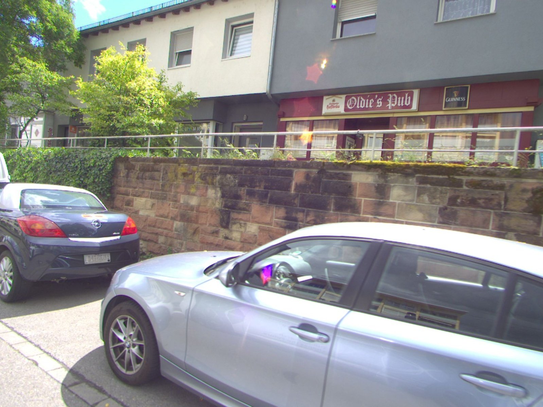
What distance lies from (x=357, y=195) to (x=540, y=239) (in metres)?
1.92

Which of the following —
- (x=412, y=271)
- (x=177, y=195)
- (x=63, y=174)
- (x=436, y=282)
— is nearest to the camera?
(x=412, y=271)

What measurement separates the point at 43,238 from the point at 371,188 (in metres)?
3.96

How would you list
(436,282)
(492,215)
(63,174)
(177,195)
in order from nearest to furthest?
(436,282), (492,215), (177,195), (63,174)

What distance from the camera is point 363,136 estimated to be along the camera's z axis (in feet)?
14.6

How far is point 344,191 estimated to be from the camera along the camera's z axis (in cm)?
434

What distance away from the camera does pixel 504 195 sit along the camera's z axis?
3435 millimetres

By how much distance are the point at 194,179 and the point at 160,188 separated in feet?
2.87

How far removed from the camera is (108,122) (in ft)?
26.0

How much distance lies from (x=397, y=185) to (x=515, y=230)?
127 cm

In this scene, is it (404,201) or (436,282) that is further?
(404,201)

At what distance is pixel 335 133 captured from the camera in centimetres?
463

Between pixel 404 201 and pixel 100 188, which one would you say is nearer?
pixel 404 201

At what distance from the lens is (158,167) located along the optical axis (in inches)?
253

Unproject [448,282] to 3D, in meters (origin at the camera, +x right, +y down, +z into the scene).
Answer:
(1.42, 0.61, 2.67)

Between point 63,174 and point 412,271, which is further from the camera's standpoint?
point 63,174

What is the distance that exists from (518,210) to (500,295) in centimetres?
127

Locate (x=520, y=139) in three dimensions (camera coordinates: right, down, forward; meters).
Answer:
(2.64, -0.65, 3.54)

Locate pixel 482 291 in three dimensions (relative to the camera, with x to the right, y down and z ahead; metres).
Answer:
(1.67, 0.67, 2.63)

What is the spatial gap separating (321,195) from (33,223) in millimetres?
3550

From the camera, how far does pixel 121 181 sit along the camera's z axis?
704 centimetres

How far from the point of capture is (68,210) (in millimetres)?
4268

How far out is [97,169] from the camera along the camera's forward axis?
7.16 m
